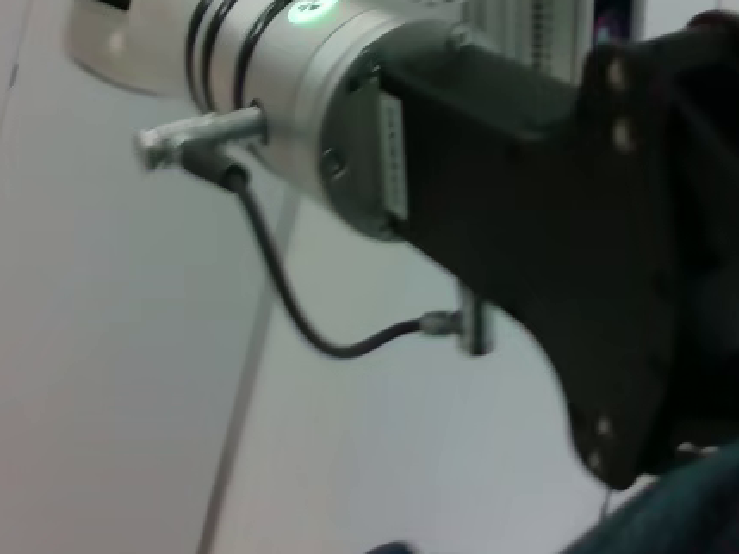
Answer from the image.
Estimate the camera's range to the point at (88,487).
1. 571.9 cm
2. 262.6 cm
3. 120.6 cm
3
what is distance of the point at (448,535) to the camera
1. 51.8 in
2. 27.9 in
2
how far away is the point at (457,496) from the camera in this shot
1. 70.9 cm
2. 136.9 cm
1
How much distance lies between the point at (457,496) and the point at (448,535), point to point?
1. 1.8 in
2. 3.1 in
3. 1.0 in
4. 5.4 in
3
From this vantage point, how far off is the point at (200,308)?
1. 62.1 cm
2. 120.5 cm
2
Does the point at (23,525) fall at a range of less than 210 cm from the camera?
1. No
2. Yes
2
